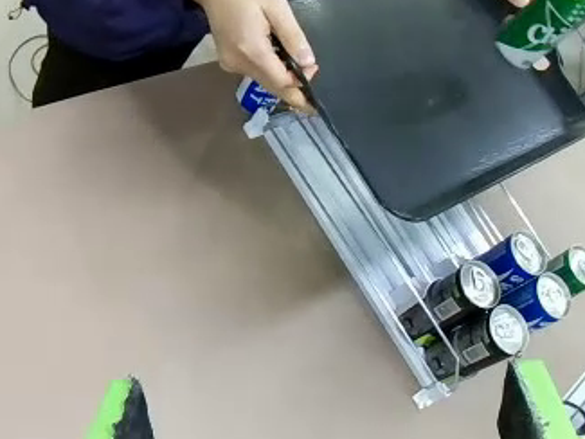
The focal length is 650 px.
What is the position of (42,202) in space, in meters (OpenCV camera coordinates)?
(-0.244, -0.016, 0.605)

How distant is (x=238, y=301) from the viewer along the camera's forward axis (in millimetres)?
651

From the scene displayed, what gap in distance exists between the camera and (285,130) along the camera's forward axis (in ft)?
2.528

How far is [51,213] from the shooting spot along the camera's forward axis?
60.4 centimetres

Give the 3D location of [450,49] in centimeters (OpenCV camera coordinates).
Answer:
(18.5, -19.7, 72.7)

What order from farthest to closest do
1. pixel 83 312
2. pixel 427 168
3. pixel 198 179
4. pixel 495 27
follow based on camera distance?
pixel 495 27
pixel 198 179
pixel 427 168
pixel 83 312

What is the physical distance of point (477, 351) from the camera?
62.6 centimetres

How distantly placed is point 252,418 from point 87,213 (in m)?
0.256

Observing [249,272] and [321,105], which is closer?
[321,105]

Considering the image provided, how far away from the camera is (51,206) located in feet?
1.994

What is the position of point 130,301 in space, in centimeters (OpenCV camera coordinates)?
(-15.3, 7.8, 60.2)

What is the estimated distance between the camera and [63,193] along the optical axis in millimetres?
620

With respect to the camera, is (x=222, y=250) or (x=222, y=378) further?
(x=222, y=250)

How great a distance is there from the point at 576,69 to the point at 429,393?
261.9 cm

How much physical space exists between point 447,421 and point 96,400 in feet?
1.249

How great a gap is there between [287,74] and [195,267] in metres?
0.216

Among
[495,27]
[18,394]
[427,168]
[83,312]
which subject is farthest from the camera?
[495,27]

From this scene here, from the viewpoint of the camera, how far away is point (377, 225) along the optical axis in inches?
30.23

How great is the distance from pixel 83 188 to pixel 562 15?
0.502 m

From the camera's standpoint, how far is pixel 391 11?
0.715 meters

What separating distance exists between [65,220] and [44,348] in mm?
131

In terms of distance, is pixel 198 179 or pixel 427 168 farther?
pixel 198 179

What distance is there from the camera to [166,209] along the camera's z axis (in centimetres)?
66.4
